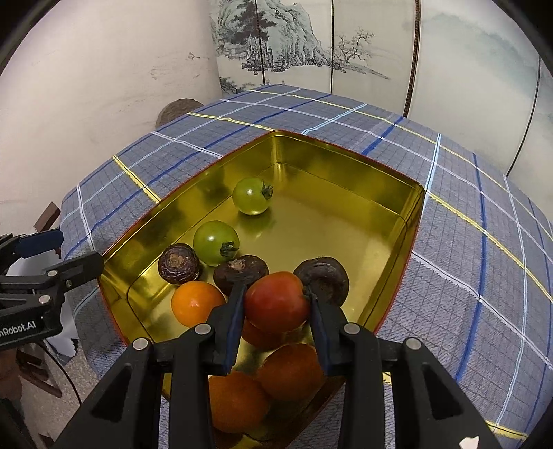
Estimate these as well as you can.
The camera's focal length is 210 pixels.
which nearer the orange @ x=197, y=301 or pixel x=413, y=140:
the orange @ x=197, y=301
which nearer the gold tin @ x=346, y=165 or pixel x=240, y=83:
the gold tin @ x=346, y=165
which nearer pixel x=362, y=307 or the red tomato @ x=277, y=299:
the red tomato @ x=277, y=299
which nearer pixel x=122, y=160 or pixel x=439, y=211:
pixel x=439, y=211
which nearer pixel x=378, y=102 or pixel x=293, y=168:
pixel x=293, y=168
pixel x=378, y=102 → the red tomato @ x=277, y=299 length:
96 cm
